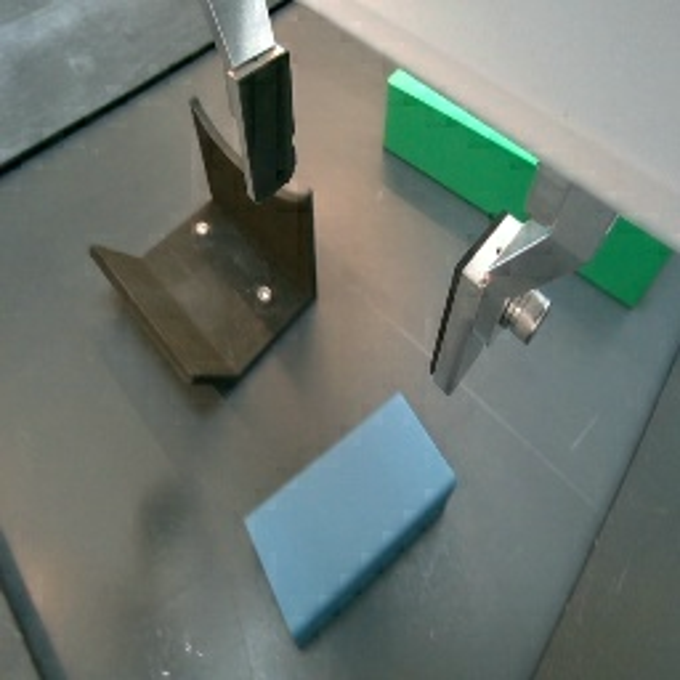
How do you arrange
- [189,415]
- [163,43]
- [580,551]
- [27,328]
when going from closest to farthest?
1. [580,551]
2. [189,415]
3. [27,328]
4. [163,43]

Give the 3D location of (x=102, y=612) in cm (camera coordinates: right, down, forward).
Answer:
(-12.2, 10.9, 21.8)

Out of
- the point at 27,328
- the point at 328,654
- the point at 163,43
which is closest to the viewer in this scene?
the point at 328,654

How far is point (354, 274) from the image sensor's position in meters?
0.320

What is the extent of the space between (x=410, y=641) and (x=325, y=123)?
0.344 metres

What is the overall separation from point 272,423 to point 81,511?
0.385 ft

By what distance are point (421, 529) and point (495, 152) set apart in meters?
0.220

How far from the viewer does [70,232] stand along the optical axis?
0.346 metres

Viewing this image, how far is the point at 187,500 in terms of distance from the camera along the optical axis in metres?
0.244

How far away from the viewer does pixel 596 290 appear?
1.019ft

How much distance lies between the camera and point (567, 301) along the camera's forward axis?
0.307m

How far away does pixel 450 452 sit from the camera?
0.255 m

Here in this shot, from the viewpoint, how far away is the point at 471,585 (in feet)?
0.726

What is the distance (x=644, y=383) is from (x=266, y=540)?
0.257 metres

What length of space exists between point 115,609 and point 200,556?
0.047m

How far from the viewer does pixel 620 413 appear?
26.5 centimetres

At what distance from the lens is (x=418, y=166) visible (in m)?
0.372

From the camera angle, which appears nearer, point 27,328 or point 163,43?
point 27,328

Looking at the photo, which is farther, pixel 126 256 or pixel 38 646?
pixel 126 256

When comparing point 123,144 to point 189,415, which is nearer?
point 189,415

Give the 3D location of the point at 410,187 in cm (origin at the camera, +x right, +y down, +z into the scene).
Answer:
(6.9, -10.1, 36.5)

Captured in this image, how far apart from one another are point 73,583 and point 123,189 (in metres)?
0.251

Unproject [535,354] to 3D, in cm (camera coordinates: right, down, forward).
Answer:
(14.1, 0.8, 28.6)
